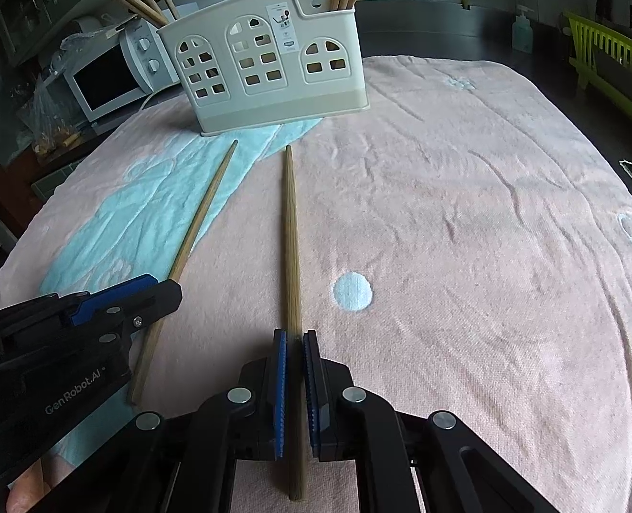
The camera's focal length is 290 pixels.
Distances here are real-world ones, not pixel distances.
how far apart the point at (x=316, y=110) and the point at (x=353, y=34)
Reply in plain English.
They're about 89 mm apart.
Can you tell how far the point at (x=265, y=82) is from the camera? Reply in plain English.
250 mm from the camera.
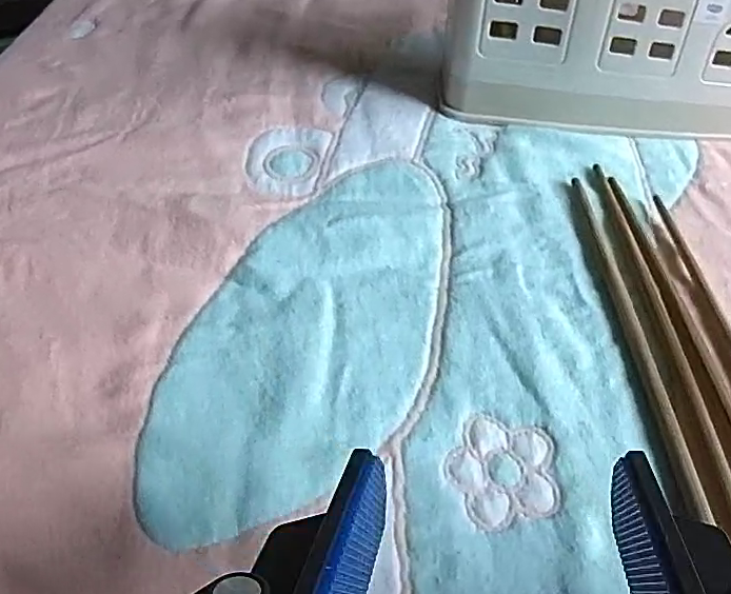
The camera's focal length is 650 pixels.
how far apart the point at (x=618, y=211) and the point at (x=251, y=219)
Reply in plain English.
They're about 165 mm apart.
Can you tell how far the point at (x=628, y=91) is from the camera? Reply in plain English.
314 mm from the camera.
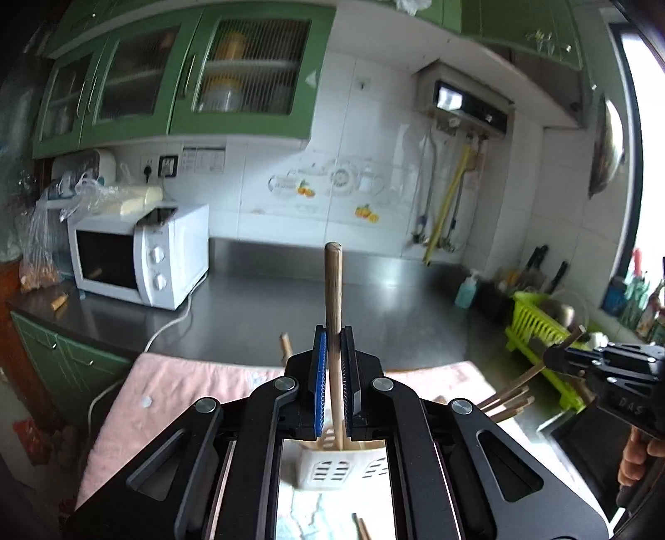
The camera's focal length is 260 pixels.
how far apart the point at (x=550, y=245) and the point at (x=413, y=341)
Reply in plain English.
They're about 762 mm apart.
Can you tell how far the point at (x=439, y=165) is from the camera? Reply in plain English.
927 mm from the camera.
